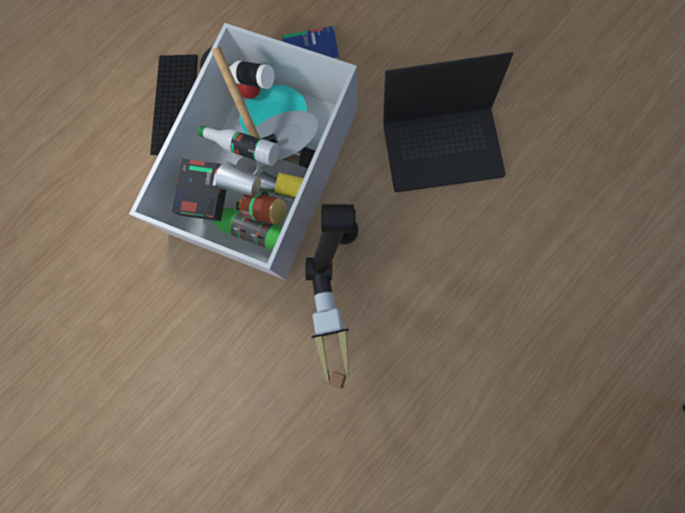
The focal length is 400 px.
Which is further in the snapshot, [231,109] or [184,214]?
[231,109]

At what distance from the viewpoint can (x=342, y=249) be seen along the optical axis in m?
1.225

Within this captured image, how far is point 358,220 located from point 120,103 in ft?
2.945

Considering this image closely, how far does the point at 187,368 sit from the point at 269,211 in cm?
53.3

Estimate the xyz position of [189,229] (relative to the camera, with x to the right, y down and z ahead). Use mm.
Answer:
(-478, -84, 1255)

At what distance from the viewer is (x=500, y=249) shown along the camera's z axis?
3.948 ft

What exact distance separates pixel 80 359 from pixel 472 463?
1170 millimetres

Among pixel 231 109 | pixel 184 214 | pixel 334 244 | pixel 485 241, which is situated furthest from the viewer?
pixel 231 109

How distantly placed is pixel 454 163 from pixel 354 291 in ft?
1.658

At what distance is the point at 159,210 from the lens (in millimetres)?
1146

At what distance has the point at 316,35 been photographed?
1339 mm

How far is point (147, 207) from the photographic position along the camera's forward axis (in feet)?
3.569

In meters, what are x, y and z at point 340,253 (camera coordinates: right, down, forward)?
(-0.007, -0.009, 1.223)

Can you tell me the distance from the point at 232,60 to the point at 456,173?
76.8 centimetres

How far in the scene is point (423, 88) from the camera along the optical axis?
1.155 metres

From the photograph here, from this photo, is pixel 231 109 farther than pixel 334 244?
Yes

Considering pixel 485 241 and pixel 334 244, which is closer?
pixel 334 244

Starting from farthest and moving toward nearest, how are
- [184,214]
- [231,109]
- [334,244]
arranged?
[231,109]
[184,214]
[334,244]

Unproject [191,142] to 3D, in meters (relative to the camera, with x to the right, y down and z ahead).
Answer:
(-0.441, -0.334, 1.173)

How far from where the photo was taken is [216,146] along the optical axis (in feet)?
4.271

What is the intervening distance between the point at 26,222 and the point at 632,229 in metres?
1.877

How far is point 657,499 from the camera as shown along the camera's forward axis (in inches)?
41.88

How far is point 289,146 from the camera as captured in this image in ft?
3.770
